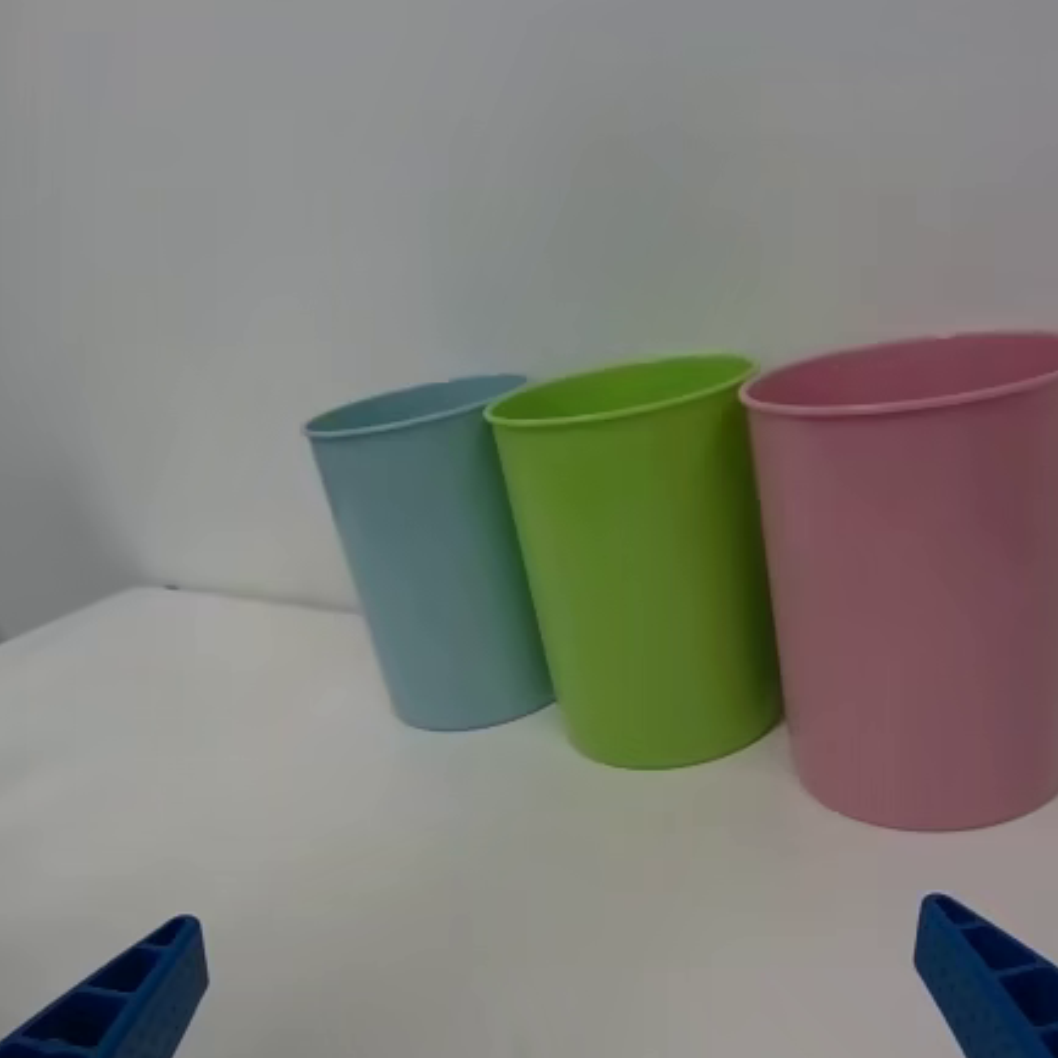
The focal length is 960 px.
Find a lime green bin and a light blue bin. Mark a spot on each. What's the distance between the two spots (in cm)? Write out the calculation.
Lime green bin: at (637, 522), depth: about 52.3 cm
Light blue bin: at (420, 505), depth: about 61.5 cm
Difference across the image: about 13.3 cm
Depth difference = 61.5 - 52.3 = 9.2 cm
Distance = sqrt(difference across the image^2 + depth difference^2) = sqrt(13.3^2 + 9.2^2) = 16.2 cm
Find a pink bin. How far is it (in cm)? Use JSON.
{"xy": [920, 544], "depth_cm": 42.5}
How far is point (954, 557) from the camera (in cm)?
42.5
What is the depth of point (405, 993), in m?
0.457
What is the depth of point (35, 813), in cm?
69.6
